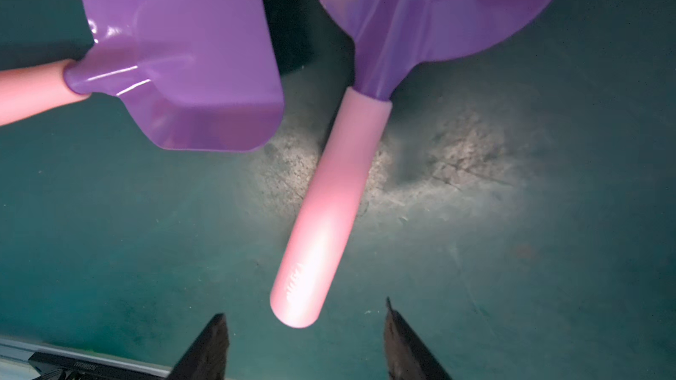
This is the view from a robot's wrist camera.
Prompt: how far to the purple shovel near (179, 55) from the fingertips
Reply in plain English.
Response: The gap from the gripper tips to the purple shovel near (179, 55) is around 11 cm.

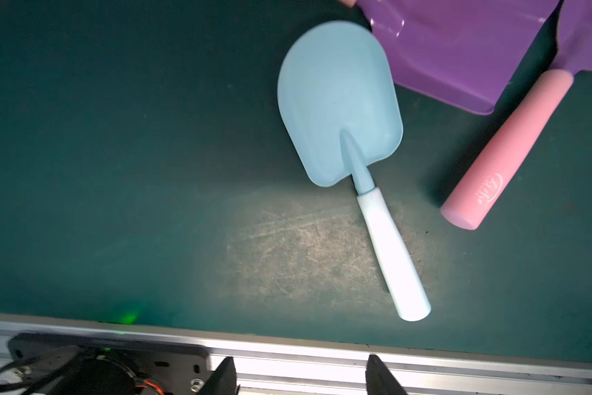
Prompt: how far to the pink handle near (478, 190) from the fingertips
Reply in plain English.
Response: The gap from the gripper tips to the pink handle near (478, 190) is around 15 cm.

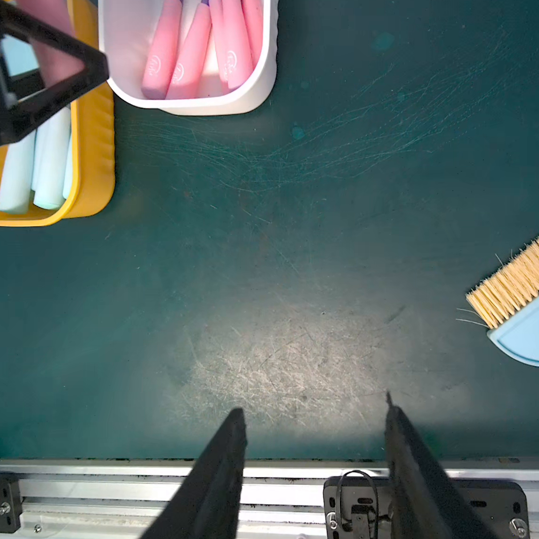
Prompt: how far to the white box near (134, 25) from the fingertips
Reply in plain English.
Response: The gap from the gripper tips to the white box near (134, 25) is around 40 cm.

